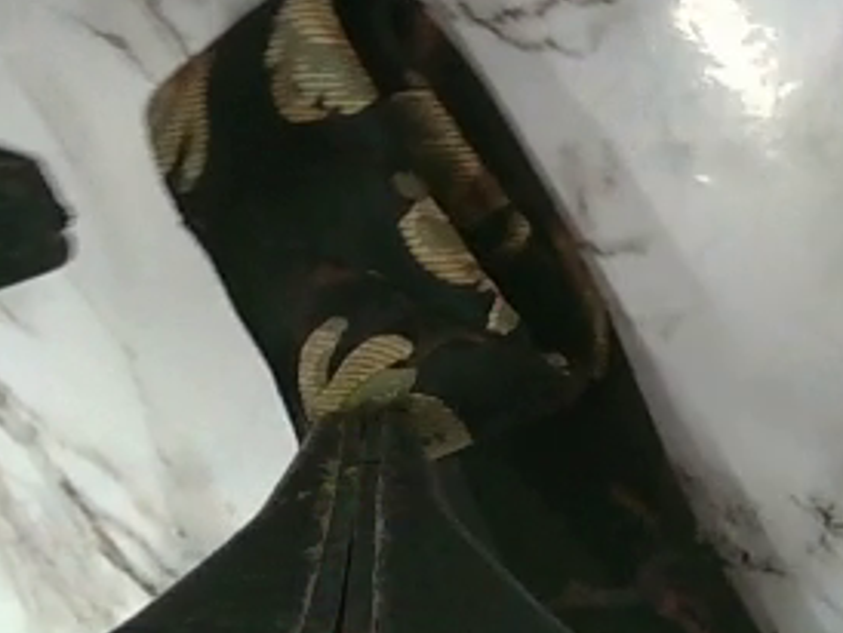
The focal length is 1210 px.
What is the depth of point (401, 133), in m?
0.145
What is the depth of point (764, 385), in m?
0.154
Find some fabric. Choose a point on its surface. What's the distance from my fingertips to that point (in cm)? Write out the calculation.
Where the fingertips would meet: at (367, 439), depth ≈ 14.9 cm
Fabric: at (379, 225), depth ≈ 14.4 cm
Ahead = object depth - fingertip depth = 14.4 - 14.9 = -0.5 cm
Right of the fingertips ≈ 0.2 cm
Down from the fingertips ≈ -2.6 cm
Straight-line distance = √(ahead² + right² + down²) = √((-0.5)² + 0.2² + (-2.6)²) = 2.7 cm
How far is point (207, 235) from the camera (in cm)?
15.5
